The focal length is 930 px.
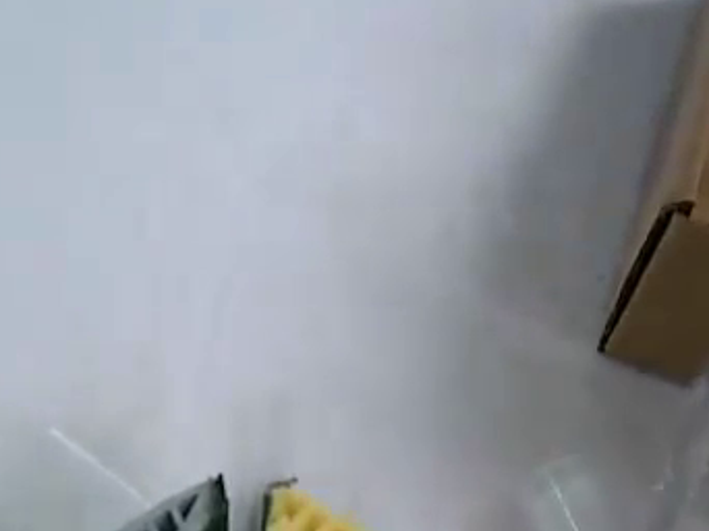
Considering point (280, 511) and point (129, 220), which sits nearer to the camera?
point (280, 511)

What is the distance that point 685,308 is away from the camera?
0.213 m

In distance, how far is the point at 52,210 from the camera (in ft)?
0.827

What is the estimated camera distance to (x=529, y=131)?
0.924 feet

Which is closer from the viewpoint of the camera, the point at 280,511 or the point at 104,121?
the point at 280,511

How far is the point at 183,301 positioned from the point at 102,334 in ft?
0.072

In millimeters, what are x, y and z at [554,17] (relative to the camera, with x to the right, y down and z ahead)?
(65, -80, 314)

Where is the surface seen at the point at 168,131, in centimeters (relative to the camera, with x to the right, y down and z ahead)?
(-5.4, -3.9, 27.3)

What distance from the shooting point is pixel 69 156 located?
26.4 centimetres

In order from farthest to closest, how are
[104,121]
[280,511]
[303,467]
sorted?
[104,121]
[303,467]
[280,511]

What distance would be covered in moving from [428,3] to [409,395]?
0.148 m

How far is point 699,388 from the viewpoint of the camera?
0.757 feet

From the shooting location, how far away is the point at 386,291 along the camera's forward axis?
0.799 feet

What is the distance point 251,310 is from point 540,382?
0.242ft

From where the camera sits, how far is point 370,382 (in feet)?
0.744

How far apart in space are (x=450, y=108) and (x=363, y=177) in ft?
0.127

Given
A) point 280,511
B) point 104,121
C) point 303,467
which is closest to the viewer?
point 280,511

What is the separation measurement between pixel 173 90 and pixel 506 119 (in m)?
0.100

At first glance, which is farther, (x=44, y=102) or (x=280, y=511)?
(x=44, y=102)

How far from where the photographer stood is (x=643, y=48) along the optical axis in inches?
12.04

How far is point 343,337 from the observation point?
0.769 ft

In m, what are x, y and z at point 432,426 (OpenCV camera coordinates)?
(0.018, 0.038, 0.221)

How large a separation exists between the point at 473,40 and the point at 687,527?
16.4 cm
